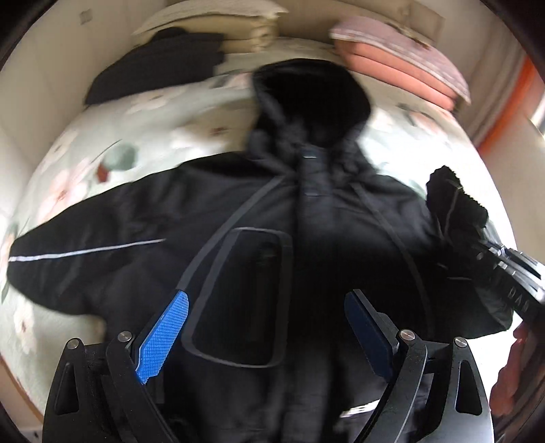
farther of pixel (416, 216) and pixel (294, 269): Pixel (416, 216)
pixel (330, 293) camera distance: 0.262 m
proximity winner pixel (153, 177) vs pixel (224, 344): Pixel (224, 344)
